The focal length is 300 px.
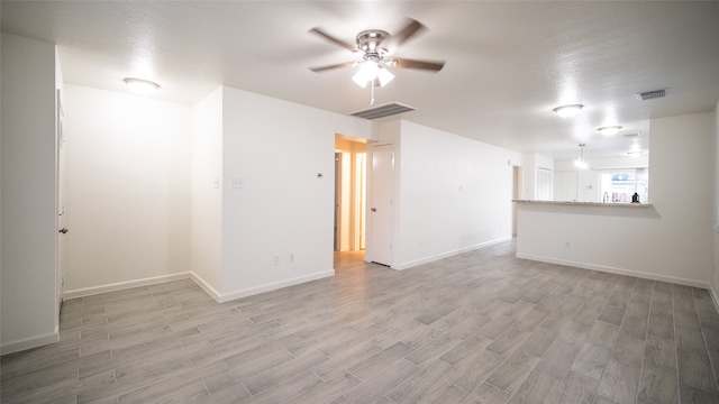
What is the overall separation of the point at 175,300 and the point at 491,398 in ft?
11.4

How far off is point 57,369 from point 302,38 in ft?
10.2

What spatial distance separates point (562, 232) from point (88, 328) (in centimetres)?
692

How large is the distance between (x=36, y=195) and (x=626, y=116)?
23.3 ft

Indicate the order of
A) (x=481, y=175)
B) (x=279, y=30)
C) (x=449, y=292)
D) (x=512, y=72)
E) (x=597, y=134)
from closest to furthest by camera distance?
1. (x=279, y=30)
2. (x=512, y=72)
3. (x=449, y=292)
4. (x=597, y=134)
5. (x=481, y=175)

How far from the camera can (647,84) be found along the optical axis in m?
3.23

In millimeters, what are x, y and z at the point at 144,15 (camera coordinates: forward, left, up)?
(2088, 1492, 1297)

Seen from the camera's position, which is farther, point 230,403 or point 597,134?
point 597,134

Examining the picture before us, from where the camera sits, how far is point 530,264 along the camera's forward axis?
18.2 ft

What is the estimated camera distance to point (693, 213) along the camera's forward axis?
4.36 m

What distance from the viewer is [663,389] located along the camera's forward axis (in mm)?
2045

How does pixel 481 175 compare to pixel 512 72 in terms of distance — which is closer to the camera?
pixel 512 72

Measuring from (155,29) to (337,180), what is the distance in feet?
15.0

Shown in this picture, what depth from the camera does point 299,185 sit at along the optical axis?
4234 millimetres

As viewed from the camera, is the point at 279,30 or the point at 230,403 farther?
the point at 279,30

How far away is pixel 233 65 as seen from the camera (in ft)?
9.64

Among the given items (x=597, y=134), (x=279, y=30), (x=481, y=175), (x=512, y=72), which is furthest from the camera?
(x=481, y=175)

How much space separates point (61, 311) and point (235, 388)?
2.63 meters

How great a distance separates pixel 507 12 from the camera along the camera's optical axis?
2.02 m

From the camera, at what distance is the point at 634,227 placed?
191 inches

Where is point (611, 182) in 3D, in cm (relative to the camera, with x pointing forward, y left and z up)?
(962, -805, 63)

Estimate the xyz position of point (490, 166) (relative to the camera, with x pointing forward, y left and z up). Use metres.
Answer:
(7.47, -3.25, 0.88)

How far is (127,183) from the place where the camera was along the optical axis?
13.0 ft
